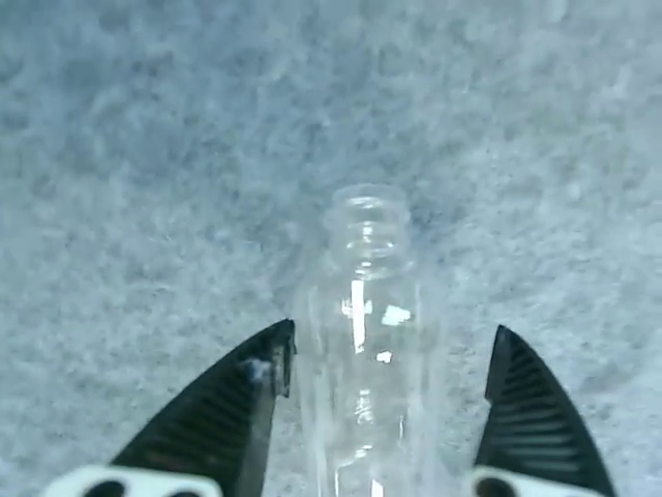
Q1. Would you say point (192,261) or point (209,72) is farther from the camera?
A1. point (192,261)

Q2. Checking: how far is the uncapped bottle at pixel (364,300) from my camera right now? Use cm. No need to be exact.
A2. 14 cm

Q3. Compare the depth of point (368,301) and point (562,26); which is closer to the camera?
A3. point (562,26)

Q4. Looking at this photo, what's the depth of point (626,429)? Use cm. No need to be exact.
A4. 16 cm

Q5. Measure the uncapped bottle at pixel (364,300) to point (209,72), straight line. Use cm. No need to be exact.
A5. 7 cm

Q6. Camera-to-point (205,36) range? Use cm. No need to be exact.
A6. 12 cm

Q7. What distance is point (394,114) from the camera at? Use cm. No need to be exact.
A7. 12 cm

